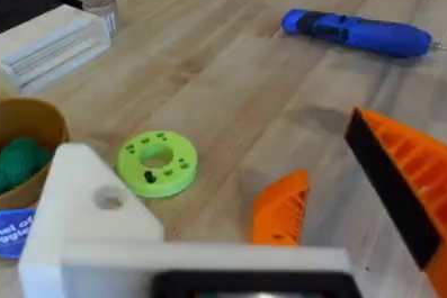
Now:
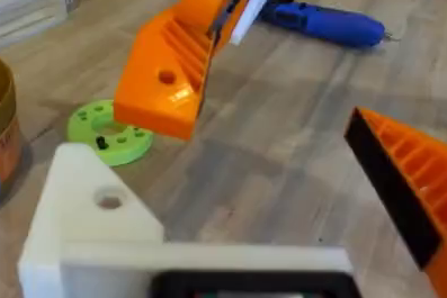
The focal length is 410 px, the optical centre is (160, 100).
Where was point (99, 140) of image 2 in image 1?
[147, 174]
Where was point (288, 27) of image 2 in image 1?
[329, 40]
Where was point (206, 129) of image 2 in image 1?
[249, 157]
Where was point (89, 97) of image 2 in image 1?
[136, 128]
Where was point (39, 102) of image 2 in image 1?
[91, 135]
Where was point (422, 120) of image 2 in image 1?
out of view
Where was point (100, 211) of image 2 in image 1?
on the gripper
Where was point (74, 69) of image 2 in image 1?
[121, 98]
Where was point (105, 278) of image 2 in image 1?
on the gripper
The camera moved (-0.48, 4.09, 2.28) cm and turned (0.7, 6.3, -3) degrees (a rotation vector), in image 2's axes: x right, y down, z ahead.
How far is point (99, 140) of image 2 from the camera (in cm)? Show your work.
In image 1: (147, 174)
Lens distortion: small
Corrected for the turn = (147, 174) rotated by (-0.7, -6.3, 3) degrees = (97, 178)
Disparity in y = 178 − 140 = 38 px
Pixels from centre = 178 − 100 = 78 px
Depth = (focal length × move down − pixels from centre × move ahead) / disparity = (410 × 4.09 − 78 × 2.28) / 38 = (1676.9 − 177.84) / 38 = 1499.06 / 38 = 39.4 cm
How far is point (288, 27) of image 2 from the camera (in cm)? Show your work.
In image 1: (329, 40)
Lens distortion: small
Corrected for the turn = (329, 40) rotated by (-0.7, -6.3, 3) degrees = (281, 55)
Disparity in y = 55 − 27 = 28 px
Pixels from centre = 55 − 100 = -45 px
Depth = (focal length × move down − pixels from centre × move ahead) / disparity = (410 × 4.09 − (-45) × 2.28) / 28 = (1676.9 − (-102.6)) / 28 = 1779.5 / 28 = 63.6 cm
